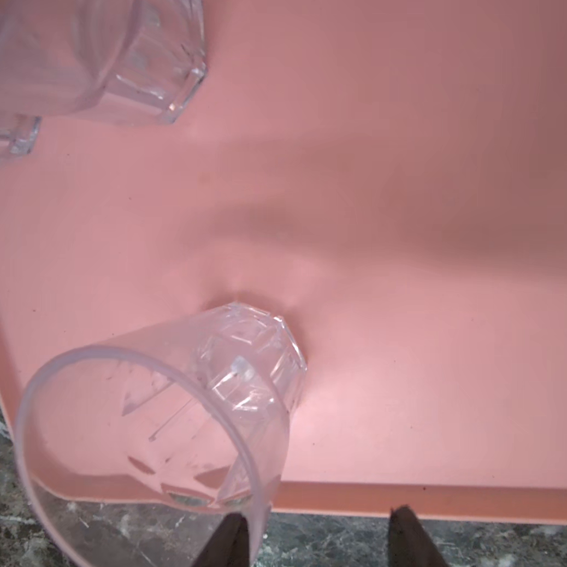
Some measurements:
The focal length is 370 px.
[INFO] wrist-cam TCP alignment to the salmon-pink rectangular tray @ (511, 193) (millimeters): right 80, up 64
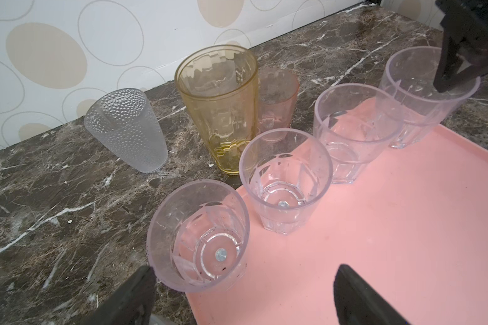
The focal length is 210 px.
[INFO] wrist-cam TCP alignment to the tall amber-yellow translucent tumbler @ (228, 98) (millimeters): left 11, up 49
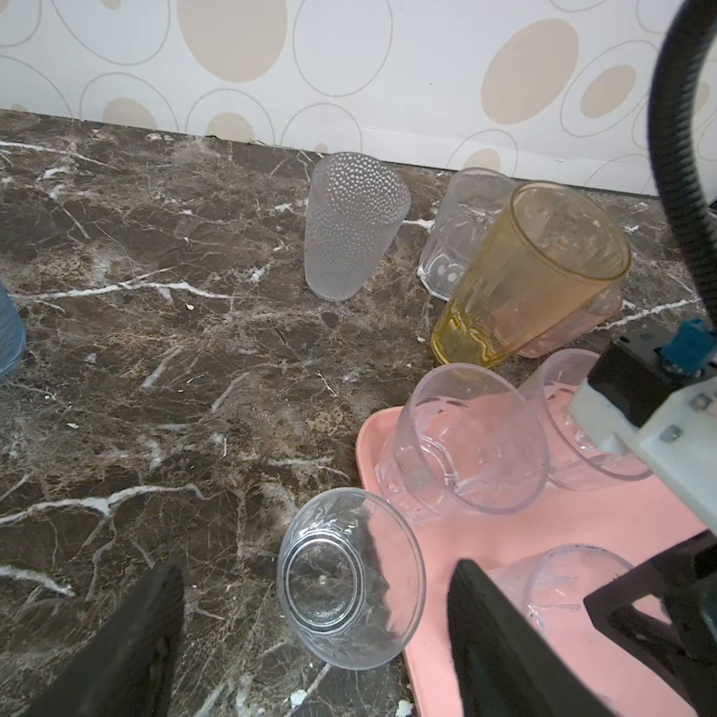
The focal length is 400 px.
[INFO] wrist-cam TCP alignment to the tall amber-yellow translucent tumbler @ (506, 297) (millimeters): right 135, up 0
